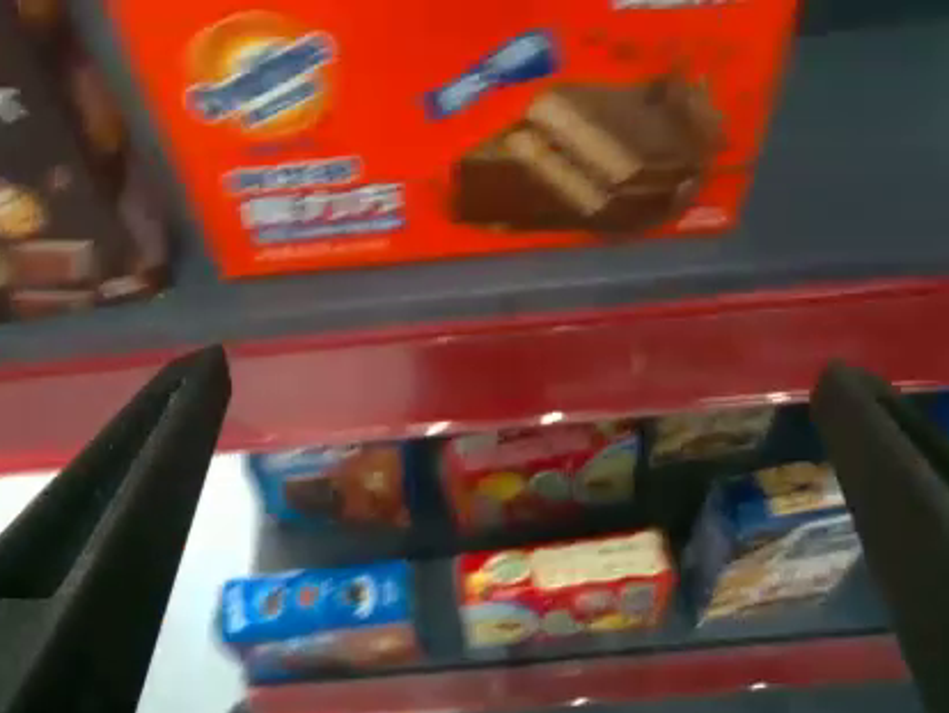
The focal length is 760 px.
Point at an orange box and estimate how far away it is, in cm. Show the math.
Pixel: (397, 129)
Edges: (166, 138), (762, 138)
Size in pixels = 762 - 166 = 596 px
Physical size ≈ 12.3 cm
Depth = focal length × physical size / size in pixels = 760 × 12.3 / 596 = 15.7 cm
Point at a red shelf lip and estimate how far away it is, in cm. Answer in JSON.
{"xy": [851, 661], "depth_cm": 47.1}
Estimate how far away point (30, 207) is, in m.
0.158
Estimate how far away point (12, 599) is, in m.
0.078
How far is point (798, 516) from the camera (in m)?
0.388
